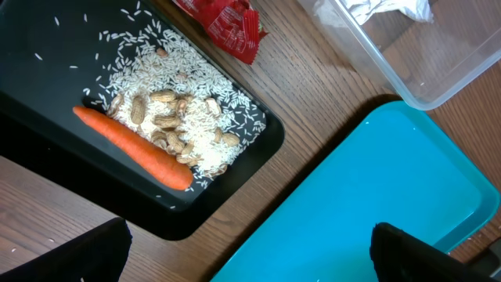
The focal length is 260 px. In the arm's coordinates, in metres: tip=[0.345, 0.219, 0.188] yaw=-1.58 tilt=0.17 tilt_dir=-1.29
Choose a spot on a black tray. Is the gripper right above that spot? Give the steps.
Black tray: pixel (42, 144)
Spot straight below the gripper: (222, 102)
Error right in the picture ≈ -0.181 m
Error up in the picture ≈ -0.038 m
Picture right, in the arm's axes = (cos(yaw), sin(yaw)) = (cos(-1.58), sin(-1.58)) = (-0.009, -1.000)
Picture up, in the arm's axes = (-sin(yaw), cos(yaw)) = (1.000, -0.009)
Move = error right · picture right + error up · picture up = -0.181 · (-0.009, -1.000) + (-0.038) · (1.000, -0.009) = (-0.036, 0.181) m
New position = tip + move = (0.345, 0.219) + (-0.036, 0.181) = (0.309, 0.400) m
Distance to move = √((-0.036)² + 0.181²) = 0.185 m
Lined up (within 0.02 m)? 0.185 ≥ 0.02, so no
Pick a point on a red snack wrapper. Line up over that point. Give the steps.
Red snack wrapper: pixel (228, 19)
Spot straight below the gripper: (222, 102)
Error right in the picture ≈ 0.006 m
Error up in the picture ≈ 0.078 m
Picture right, in the arm's axes = (cos(yaw), sin(yaw)) = (cos(-1.58), sin(-1.58)) = (-0.009, -1.000)
Picture up, in the arm's axes = (-sin(yaw), cos(yaw)) = (1.000, -0.009)
Move = error right · picture right + error up · picture up = 0.006 · (-0.009, -1.000) + 0.078 · (1.000, -0.009) = (0.078, -0.007) m
New position = tip + move = (0.345, 0.219) + (0.078, -0.007) = (0.423, 0.212) m
Distance to move = √(0.078² + (-0.007)²) = 0.078 m
Already lined up (within 0.02 m)? 0.078 ≥ 0.02, so no
